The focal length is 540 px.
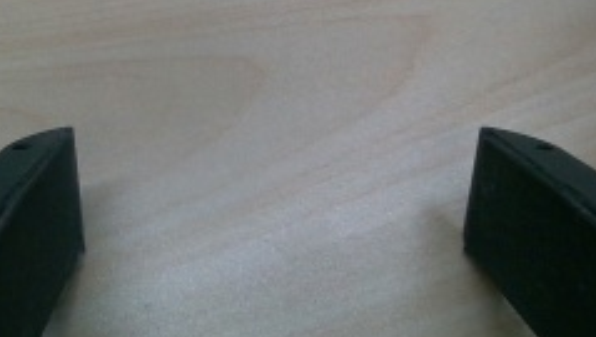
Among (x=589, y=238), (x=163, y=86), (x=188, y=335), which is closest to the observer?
(x=589, y=238)

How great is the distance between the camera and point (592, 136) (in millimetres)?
125

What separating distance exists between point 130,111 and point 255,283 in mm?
45

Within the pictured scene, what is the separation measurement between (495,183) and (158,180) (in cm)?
6.1

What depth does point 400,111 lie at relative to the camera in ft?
0.40

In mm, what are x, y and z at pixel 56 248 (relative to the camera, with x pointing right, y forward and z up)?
(-36, 78, -12)

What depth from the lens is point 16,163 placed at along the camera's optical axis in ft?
0.24

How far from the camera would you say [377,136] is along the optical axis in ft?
0.39

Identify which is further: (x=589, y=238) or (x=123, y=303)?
(x=123, y=303)

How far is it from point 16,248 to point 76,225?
29 mm

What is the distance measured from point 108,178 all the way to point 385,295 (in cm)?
5.8

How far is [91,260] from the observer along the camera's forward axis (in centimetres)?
9.9

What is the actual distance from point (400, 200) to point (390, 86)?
28 millimetres

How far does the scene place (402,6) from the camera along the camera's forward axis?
0.14 m

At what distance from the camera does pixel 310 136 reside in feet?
0.38

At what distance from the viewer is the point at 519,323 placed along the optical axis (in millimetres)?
105

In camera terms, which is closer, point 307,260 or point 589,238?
point 589,238

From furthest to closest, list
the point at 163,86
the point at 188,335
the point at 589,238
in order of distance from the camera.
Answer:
the point at 163,86 > the point at 188,335 > the point at 589,238

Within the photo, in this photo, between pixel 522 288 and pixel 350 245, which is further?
pixel 350 245

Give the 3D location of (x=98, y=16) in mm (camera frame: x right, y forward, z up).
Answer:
(-48, 124, 37)

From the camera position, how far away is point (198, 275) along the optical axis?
0.330ft

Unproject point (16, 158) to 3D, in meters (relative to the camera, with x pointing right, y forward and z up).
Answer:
(-0.042, 0.075, 0.001)
